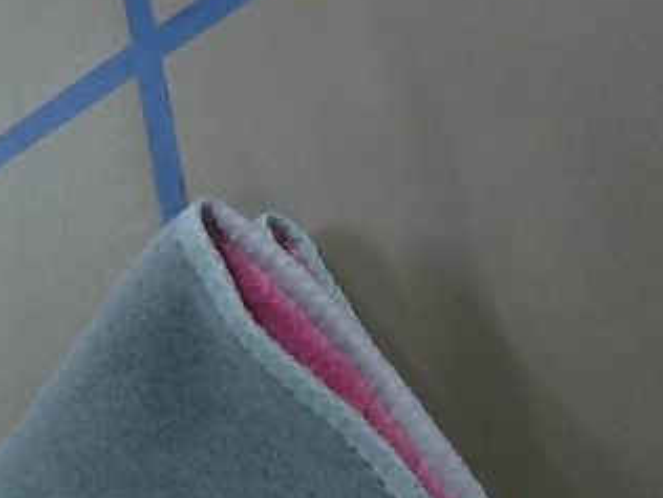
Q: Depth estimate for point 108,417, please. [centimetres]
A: Depth: 23.0 centimetres.
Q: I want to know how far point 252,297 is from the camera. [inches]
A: I'd estimate 8.2 inches.
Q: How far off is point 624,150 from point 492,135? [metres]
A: Looks like 0.030 metres.
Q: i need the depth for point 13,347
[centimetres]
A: The camera is 30.0 centimetres from point 13,347.
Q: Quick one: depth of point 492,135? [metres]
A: Somewhere near 0.208 metres.
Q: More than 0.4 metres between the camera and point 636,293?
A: no
